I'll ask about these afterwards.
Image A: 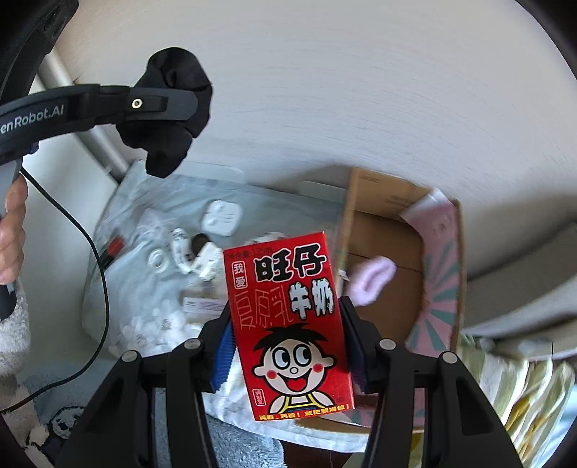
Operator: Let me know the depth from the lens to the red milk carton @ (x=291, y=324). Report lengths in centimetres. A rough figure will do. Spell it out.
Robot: Nine centimetres
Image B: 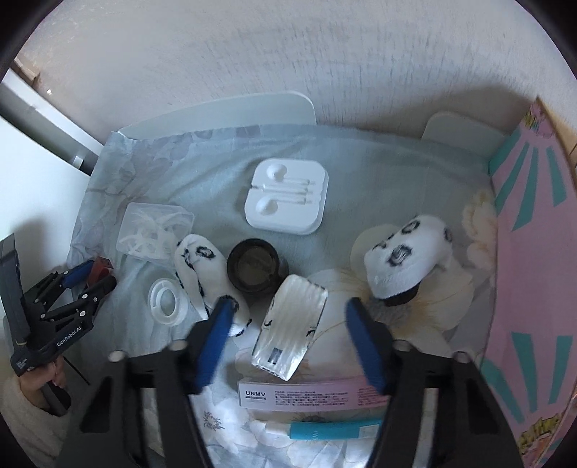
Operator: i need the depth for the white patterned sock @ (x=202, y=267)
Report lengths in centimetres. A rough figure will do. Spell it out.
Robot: Thirteen centimetres
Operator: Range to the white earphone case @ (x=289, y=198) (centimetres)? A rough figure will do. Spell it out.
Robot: Fifteen centimetres
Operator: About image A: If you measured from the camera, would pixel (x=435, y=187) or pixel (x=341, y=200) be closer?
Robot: Pixel (x=435, y=187)
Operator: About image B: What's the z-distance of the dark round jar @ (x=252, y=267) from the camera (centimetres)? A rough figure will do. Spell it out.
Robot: Thirteen centimetres
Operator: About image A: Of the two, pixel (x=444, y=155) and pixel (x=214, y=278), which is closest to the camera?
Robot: Pixel (x=444, y=155)
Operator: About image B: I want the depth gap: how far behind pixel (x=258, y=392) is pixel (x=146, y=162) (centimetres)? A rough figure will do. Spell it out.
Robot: Six centimetres
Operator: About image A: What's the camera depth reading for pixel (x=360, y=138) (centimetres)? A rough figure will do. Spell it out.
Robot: Twenty-six centimetres
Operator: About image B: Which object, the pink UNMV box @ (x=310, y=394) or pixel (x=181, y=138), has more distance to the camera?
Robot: Pixel (x=181, y=138)
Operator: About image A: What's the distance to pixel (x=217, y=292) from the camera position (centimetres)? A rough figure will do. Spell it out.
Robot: Thirty centimetres
